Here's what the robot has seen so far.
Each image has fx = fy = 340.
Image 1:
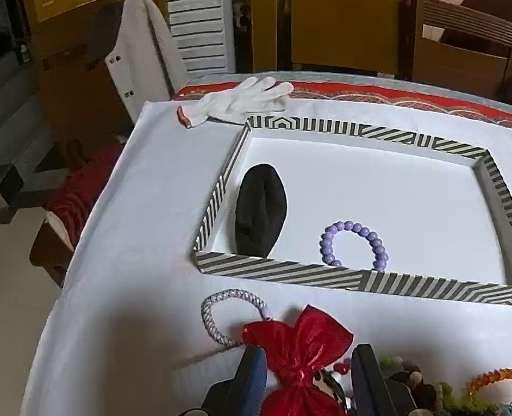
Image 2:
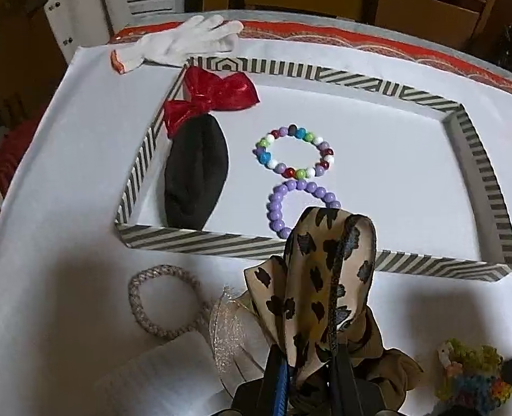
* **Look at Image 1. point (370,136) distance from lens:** 16.4 inches.
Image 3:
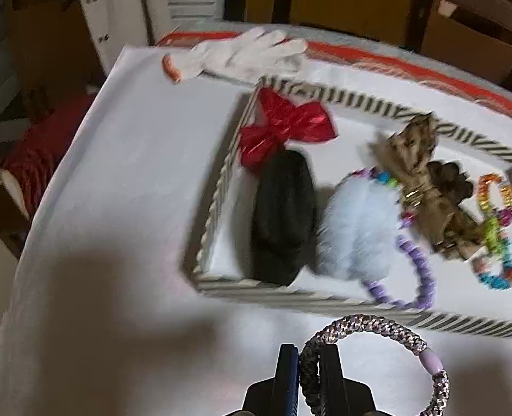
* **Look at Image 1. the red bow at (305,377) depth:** 8.0 inches.
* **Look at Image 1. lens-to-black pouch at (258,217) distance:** 11.8 inches.
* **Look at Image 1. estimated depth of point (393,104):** 20.9 inches.
